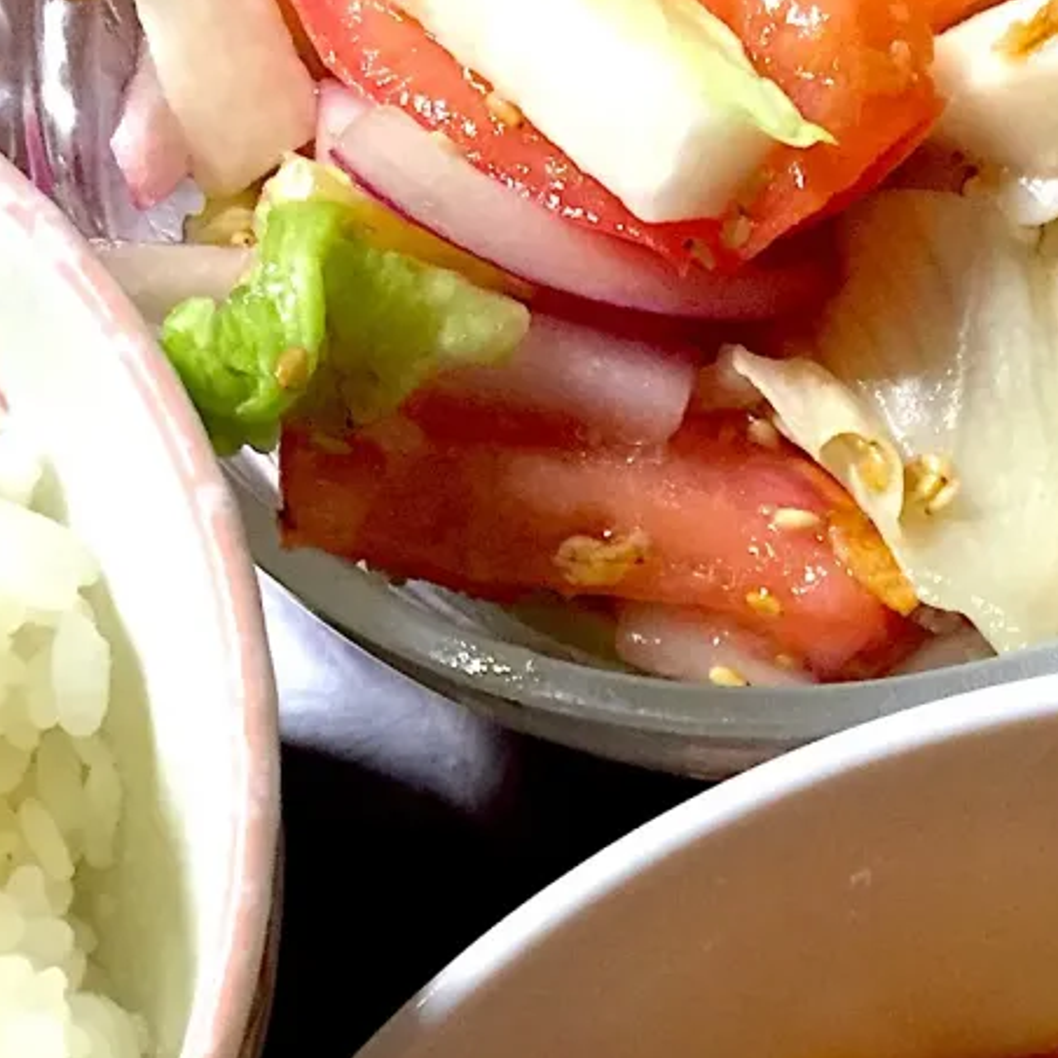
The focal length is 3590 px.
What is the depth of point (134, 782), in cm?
26.1
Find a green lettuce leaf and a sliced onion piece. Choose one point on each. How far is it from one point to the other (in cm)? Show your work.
Green lettuce leaf: at (328, 328), depth ≈ 28.8 cm
Sliced onion piece: at (551, 237), depth ≈ 29.6 cm
Offset in the image plane ≈ 1.9 cm
Depth offset = 29.6 - 28.8 = 0.8 cm
Total distance = √(offset in the image plane² + depth offset²) = √(1.9² + 0.8²) = 2.1 cm
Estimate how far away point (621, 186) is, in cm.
28.9
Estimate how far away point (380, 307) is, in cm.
29.0
